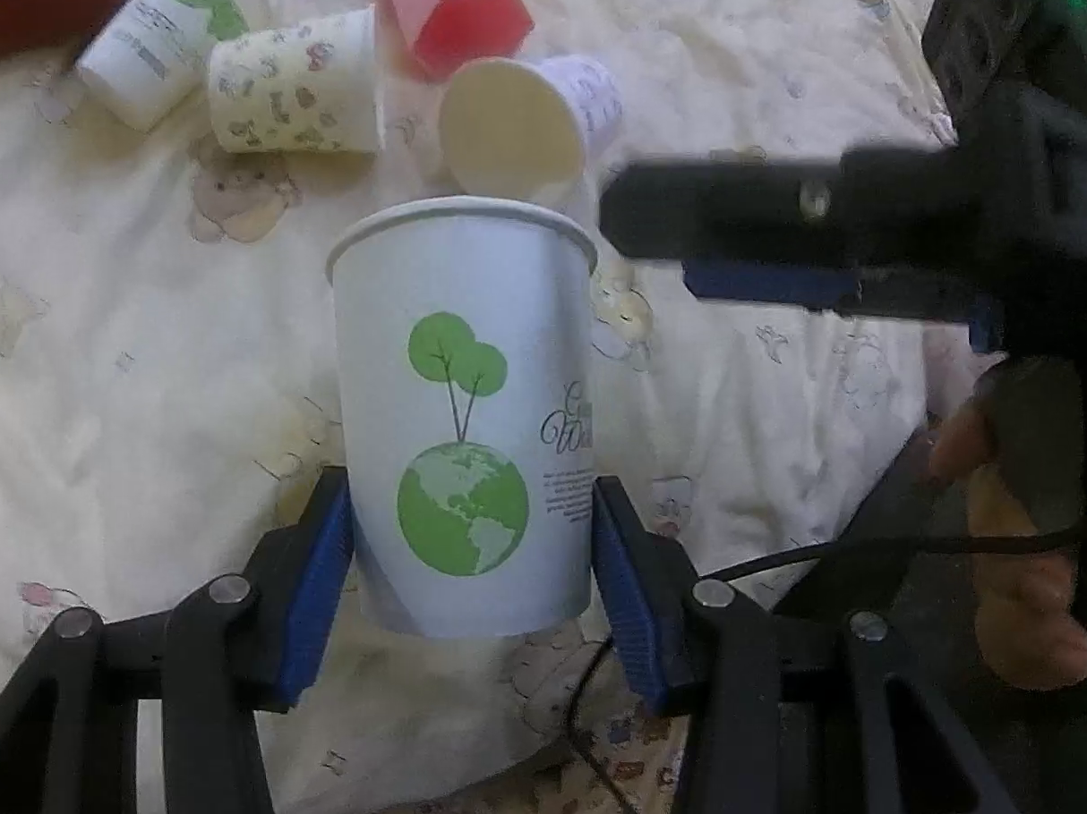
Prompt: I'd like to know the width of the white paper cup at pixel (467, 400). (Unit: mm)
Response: 50 millimetres

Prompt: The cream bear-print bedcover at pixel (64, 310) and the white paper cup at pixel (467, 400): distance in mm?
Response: 190 millimetres

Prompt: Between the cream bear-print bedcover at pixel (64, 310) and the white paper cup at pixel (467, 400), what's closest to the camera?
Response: the white paper cup

